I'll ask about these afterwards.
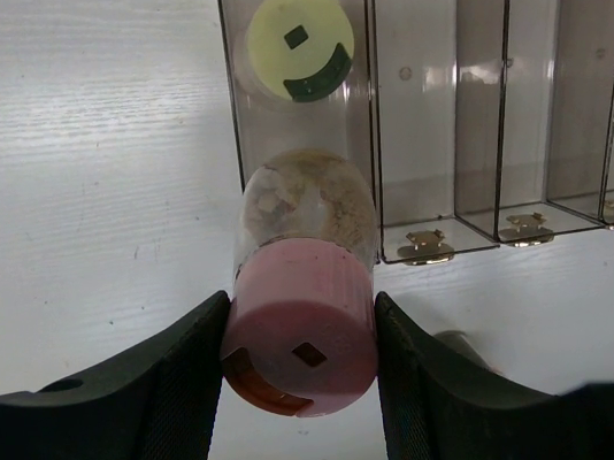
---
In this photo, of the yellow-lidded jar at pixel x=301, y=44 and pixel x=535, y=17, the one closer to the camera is the yellow-lidded jar at pixel x=301, y=44.
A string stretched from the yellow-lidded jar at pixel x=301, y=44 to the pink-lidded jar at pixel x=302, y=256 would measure 11 centimeters.
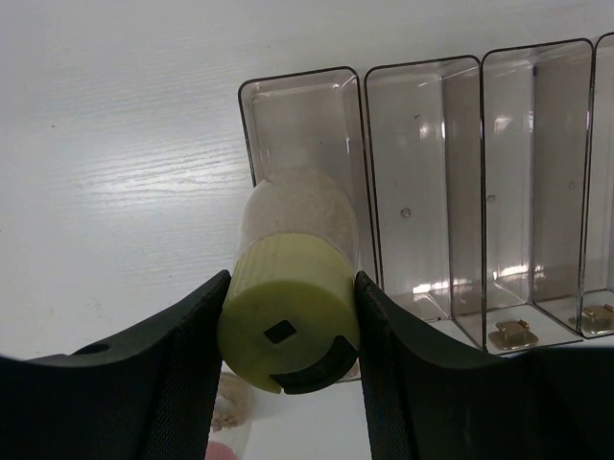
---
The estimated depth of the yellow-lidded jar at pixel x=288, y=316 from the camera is 11 centimeters.
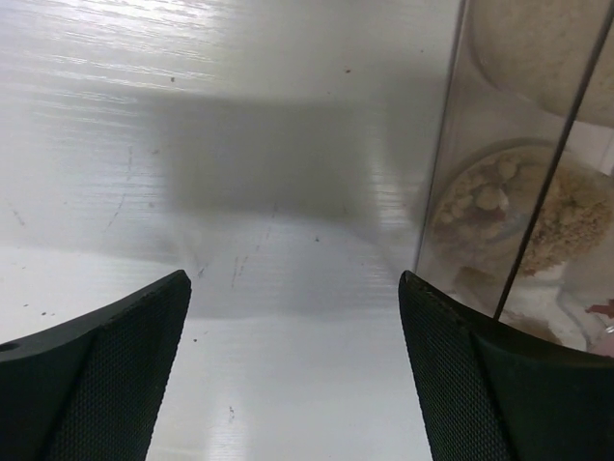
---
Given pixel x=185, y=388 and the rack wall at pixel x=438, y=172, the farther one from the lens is pixel x=185, y=388.
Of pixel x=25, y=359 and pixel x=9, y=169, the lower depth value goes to pixel x=25, y=359.
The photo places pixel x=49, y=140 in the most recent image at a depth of 12 centimeters.
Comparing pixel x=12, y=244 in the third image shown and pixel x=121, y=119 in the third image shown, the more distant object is pixel x=12, y=244 in the third image shown.
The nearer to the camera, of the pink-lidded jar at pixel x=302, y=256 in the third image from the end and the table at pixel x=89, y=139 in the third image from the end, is the pink-lidded jar.
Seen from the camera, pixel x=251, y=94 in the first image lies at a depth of 30 centimeters.
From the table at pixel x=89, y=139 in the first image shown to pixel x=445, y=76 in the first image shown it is 24 centimeters.
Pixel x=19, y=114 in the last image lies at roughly 12 centimeters from the camera.
